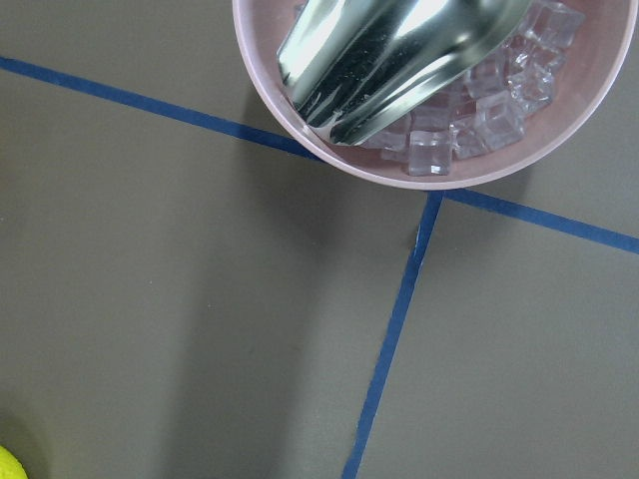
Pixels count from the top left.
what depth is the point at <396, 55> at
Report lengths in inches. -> It's roughly 9.9 in from the lens.
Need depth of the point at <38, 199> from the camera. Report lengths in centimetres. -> Looks like 34.6 cm.
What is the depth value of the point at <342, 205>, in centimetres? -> Close to 33.0 cm.
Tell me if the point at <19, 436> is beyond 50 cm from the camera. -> no
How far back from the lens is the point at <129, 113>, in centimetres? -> Roughly 34.0 cm from the viewpoint.
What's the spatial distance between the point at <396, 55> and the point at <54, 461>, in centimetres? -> The distance is about 37.6 cm.
